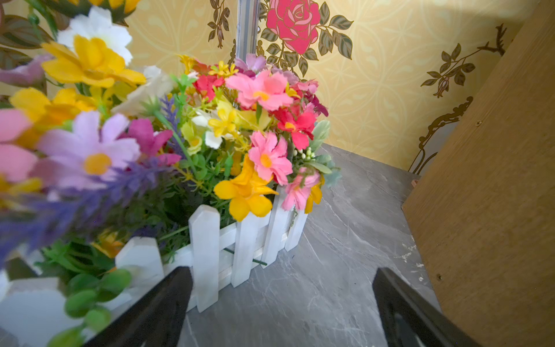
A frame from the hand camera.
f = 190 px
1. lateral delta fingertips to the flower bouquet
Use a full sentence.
The off-center distance of the flower bouquet from the gripper centerline is 50 mm to the left.
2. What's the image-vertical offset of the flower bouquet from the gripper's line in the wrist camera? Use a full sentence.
The TCP, moving up or down in the tool frame to center on the flower bouquet, needs to go 56 mm up.
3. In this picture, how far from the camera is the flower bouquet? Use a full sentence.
The depth of the flower bouquet is 66 mm.
